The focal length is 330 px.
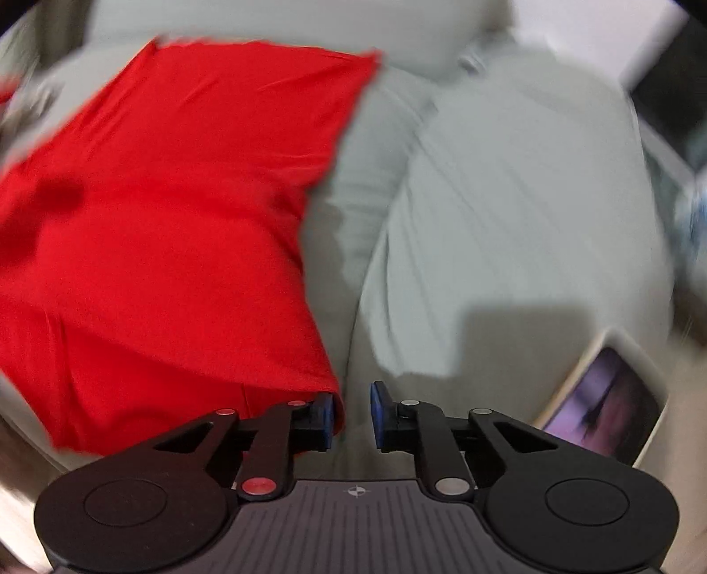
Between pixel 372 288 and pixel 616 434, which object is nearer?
pixel 616 434

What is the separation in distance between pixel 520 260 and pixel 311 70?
340 mm

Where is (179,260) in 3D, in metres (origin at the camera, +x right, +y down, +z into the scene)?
(-0.096, -0.016, 0.164)

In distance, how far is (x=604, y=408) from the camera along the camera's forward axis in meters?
0.145

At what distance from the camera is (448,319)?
201 mm

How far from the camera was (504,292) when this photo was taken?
20.0 cm

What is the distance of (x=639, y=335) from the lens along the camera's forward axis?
6.53 inches

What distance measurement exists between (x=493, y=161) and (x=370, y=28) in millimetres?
344

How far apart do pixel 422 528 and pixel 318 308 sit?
18.2cm

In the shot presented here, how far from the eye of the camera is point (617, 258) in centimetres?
19.4

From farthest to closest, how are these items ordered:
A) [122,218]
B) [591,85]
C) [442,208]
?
1. [591,85]
2. [442,208]
3. [122,218]

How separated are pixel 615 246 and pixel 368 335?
20.8 cm

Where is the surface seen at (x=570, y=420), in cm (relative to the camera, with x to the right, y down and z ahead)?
(12.6, 7.5, 14.9)

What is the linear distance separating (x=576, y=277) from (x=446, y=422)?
175 millimetres

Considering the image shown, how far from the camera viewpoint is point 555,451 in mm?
58

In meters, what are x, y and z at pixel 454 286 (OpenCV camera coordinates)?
(0.067, -0.001, 0.212)

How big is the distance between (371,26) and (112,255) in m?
0.492

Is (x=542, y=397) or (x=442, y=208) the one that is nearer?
(x=542, y=397)

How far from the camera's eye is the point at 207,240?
0.173 metres

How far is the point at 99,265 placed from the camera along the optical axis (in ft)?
0.511

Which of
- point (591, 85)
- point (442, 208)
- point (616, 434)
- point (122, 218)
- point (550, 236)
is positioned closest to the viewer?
point (616, 434)

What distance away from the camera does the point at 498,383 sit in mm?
173
